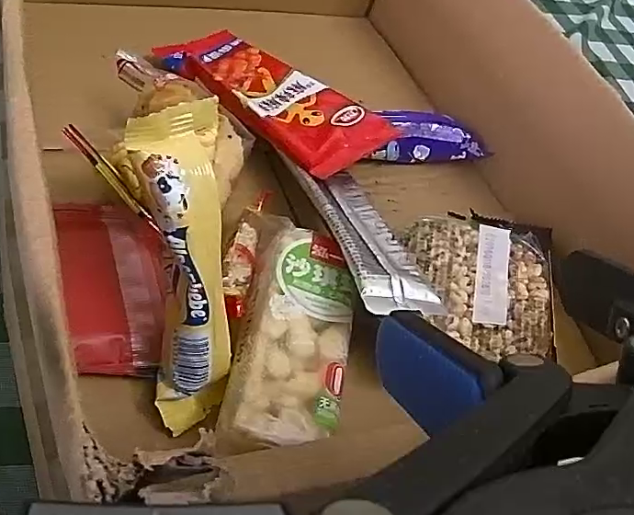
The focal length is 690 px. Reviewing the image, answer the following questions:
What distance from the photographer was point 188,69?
0.38m

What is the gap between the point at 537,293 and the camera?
30.2 centimetres

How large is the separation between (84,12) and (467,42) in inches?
9.74

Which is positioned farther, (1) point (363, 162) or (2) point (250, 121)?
(1) point (363, 162)

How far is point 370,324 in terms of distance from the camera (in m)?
0.31

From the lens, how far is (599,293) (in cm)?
19.3

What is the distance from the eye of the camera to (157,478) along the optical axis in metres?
0.14

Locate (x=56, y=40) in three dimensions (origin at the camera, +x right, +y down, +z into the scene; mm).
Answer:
(-153, -129, 370)

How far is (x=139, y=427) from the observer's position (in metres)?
0.25

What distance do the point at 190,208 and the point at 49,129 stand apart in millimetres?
148

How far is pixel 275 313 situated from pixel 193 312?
0.145 feet

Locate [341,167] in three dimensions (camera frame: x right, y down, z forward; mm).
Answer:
(12, -43, 332)

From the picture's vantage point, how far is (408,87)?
454mm

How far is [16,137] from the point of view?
0.19m

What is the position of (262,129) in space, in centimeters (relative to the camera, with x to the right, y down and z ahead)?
(-2.8, -6.6, 34.8)

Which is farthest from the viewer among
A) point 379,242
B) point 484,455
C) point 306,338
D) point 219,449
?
point 379,242

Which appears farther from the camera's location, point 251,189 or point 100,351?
point 251,189

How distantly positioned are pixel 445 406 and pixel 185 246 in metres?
0.14

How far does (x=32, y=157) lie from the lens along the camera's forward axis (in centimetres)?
18.3

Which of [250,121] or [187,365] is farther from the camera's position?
[250,121]

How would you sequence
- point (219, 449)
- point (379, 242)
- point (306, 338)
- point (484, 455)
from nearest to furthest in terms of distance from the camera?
point (484, 455) < point (219, 449) < point (306, 338) < point (379, 242)

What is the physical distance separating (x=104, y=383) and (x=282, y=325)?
0.242 feet

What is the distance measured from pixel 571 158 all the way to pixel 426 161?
0.09 m
